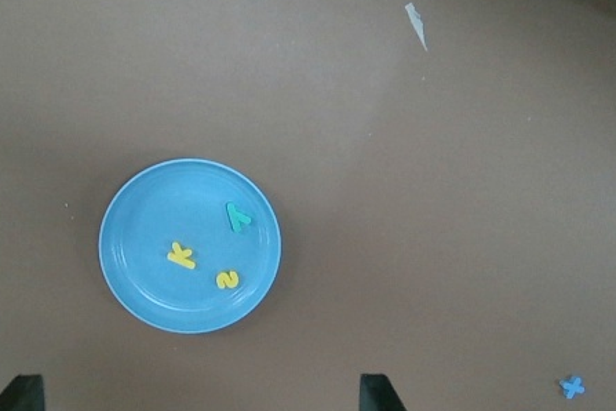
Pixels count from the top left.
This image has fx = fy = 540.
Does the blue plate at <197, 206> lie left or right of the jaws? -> Left
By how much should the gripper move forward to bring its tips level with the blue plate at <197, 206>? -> 17.1 in
